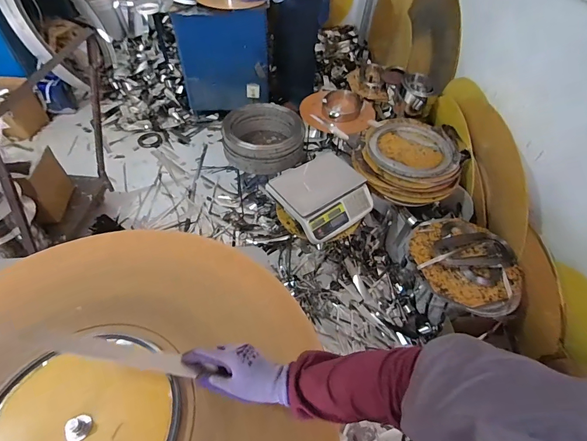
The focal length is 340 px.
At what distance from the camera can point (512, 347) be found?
125.7 cm

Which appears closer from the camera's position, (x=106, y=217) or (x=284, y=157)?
(x=284, y=157)

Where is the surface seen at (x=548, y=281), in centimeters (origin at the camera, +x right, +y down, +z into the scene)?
(84.0, 19.9, 109.3)

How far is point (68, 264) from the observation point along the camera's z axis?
0.733 meters

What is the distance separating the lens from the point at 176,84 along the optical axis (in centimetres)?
255.9

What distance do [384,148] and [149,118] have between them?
69.45 inches

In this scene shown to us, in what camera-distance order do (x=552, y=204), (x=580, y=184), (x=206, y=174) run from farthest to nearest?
1. (x=206, y=174)
2. (x=552, y=204)
3. (x=580, y=184)

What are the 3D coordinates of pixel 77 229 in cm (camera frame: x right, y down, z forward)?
(-106.0, 4.5, 167.9)

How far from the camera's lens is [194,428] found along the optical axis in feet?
1.860

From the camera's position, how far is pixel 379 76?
6.831 ft

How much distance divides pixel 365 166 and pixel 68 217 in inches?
55.90

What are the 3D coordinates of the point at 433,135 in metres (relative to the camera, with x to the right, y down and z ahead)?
(0.663, -0.398, 1.576)

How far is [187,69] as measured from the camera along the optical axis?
225.9cm

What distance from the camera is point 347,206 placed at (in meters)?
1.322

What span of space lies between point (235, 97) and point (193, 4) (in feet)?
2.065

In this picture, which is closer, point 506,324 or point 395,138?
point 506,324

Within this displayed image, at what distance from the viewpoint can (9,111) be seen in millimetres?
2105

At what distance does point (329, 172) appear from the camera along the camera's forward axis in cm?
136.3

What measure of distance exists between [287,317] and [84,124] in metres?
2.425

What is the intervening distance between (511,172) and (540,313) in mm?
509

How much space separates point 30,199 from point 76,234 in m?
0.309

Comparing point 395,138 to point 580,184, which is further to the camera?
point 395,138

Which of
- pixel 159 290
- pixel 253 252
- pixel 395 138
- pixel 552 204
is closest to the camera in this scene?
pixel 159 290
